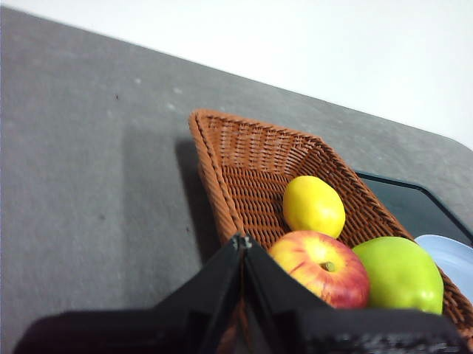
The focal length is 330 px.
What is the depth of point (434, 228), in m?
0.502
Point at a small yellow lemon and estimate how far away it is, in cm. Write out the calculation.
Location: (313, 206)
Edges: (283, 199), (344, 211)
Span in the image = √((344 − 283)² + (211 − 199)²) = 62 px
True span ≈ 6.0 cm
Depth = focal length × true span ÷ span in the image = 330 × 6.0 ÷ 62 = 31.9 cm
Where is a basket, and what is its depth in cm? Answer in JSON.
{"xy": [244, 166], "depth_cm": 42.2}
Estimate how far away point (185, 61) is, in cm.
71.6
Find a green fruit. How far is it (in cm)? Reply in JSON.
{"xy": [400, 274], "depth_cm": 23.8}
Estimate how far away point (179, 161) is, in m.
0.394
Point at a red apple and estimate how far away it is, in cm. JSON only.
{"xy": [321, 267], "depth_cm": 22.2}
